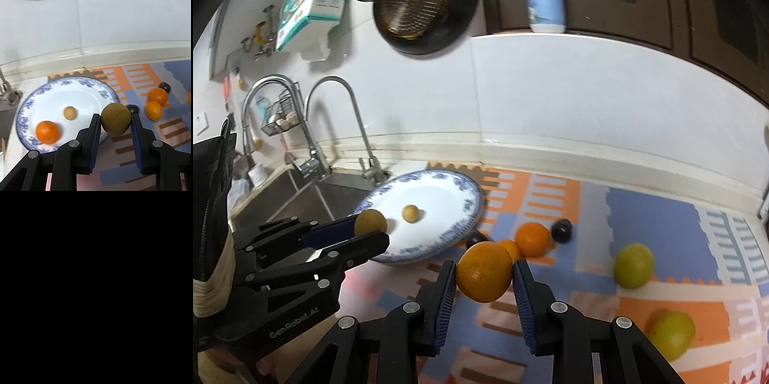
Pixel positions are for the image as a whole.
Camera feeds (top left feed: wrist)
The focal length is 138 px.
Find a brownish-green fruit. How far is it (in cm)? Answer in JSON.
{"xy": [116, 118], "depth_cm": 11.1}
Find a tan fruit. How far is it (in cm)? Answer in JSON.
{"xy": [69, 112], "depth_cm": 23.4}
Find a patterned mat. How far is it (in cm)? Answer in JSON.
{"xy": [184, 132], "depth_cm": 21.7}
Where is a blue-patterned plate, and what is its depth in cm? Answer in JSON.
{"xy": [81, 85], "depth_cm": 32.1}
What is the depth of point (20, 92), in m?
0.318
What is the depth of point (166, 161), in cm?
6.3
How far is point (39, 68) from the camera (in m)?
0.361
